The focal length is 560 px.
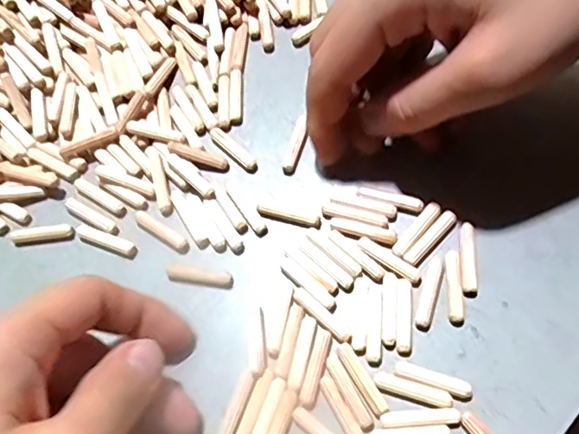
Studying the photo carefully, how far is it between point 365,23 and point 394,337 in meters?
0.12

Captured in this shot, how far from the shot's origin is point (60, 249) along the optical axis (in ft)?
0.85

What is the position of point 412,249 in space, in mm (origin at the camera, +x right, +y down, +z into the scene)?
(52, 14, 239)

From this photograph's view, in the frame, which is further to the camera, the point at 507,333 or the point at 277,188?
the point at 277,188

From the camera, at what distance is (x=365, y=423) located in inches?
8.41

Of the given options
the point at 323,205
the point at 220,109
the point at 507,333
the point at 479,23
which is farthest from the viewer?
the point at 220,109

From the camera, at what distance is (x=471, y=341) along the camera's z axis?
0.23m

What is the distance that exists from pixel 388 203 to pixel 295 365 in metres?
0.08

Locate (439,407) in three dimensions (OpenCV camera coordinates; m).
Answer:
(0.057, 0.072, 0.213)

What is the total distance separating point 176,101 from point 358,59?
4.27 inches

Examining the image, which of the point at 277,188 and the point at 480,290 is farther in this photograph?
the point at 277,188

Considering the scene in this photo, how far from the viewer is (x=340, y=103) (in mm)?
227

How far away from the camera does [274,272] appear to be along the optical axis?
0.796 ft

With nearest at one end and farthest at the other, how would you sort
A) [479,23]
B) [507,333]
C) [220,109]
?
[479,23] < [507,333] < [220,109]

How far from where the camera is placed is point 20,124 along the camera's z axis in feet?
0.94

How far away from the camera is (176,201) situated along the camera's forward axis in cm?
25.9

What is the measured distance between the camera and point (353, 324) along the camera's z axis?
22.9cm

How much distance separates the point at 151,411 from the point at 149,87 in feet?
0.50

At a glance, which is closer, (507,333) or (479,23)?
(479,23)

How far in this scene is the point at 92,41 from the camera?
29.3 centimetres

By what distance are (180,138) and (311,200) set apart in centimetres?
7.0

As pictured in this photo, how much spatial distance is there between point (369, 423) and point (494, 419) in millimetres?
47

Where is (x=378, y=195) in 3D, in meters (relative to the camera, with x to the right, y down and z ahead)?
(0.040, -0.009, 0.249)
